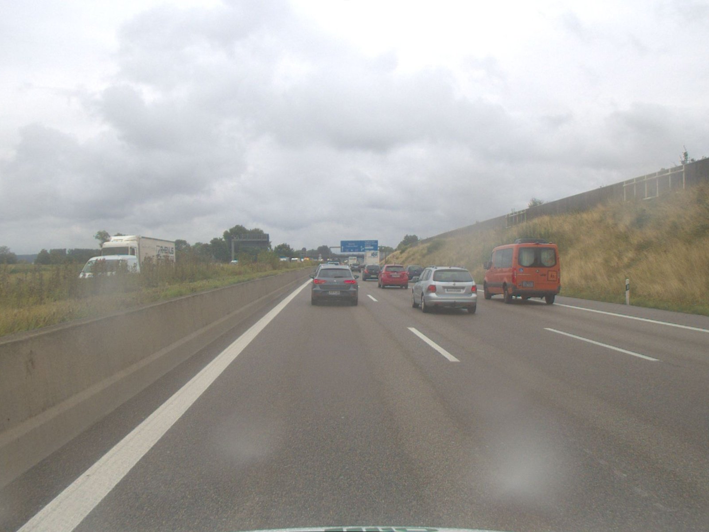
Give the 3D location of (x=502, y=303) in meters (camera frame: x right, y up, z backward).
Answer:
(5.91, -1.42, -28.74)

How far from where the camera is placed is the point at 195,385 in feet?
29.2

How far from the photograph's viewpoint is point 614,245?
157ft

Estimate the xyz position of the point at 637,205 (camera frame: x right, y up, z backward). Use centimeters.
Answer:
(2173, 448, -5525)

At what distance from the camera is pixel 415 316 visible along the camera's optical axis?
69.7ft

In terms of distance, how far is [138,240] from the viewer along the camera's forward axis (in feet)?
204

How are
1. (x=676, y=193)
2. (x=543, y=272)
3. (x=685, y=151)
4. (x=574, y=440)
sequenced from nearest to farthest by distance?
(x=574, y=440) → (x=543, y=272) → (x=676, y=193) → (x=685, y=151)

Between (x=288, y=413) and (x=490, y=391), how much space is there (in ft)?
9.06

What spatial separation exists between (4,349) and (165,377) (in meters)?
4.43

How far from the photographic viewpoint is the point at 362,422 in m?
7.01

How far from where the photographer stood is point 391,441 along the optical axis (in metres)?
6.23

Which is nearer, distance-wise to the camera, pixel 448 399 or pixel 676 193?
pixel 448 399

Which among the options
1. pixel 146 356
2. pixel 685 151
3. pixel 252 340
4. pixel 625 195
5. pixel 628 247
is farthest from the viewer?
pixel 625 195

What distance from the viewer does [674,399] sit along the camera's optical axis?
8420mm

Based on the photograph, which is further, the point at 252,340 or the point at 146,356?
the point at 252,340

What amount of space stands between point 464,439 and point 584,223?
59370mm

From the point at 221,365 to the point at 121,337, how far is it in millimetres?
2924

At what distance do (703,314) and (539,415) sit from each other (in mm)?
18306

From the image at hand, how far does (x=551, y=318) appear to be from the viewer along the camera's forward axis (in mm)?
20862

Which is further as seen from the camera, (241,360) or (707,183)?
(707,183)

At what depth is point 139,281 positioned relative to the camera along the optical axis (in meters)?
16.1

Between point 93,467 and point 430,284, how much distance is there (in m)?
17.9

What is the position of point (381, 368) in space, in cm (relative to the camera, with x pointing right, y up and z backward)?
(40, -143, -1053)
